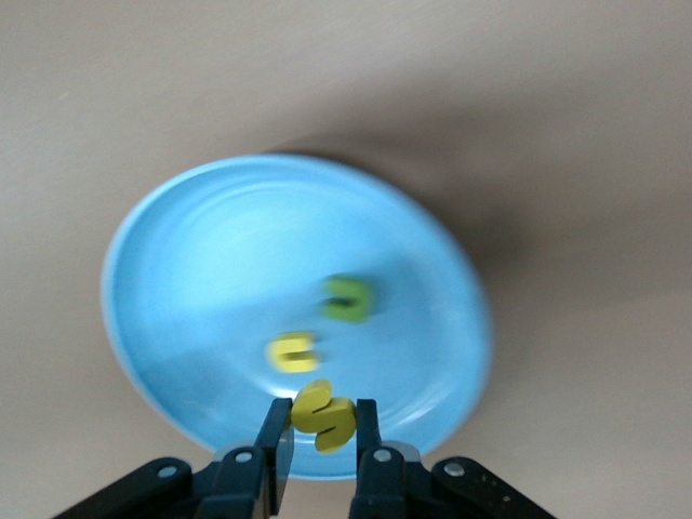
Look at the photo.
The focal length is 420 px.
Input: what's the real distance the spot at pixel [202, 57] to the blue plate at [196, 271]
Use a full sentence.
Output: Taking depth into account, the spot at pixel [202, 57] and the blue plate at [196, 271] are 105 mm apart.
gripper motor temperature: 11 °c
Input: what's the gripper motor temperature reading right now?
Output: 11 °c
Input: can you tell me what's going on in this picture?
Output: a black two-fingered gripper is holding a yellow s-shaped piece over a round blue plate that has a green piece and another yellow piece on it, all on a plain beige-grey surface.
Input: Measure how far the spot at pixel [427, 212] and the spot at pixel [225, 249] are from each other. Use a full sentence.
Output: The direct distance between the spot at pixel [427, 212] and the spot at pixel [225, 249] works out to 104 mm.
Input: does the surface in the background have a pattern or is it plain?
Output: plain, no clear pattern
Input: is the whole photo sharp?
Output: no, the gripper and the piece it holds are fairly sharp but the things behind them are blurry.
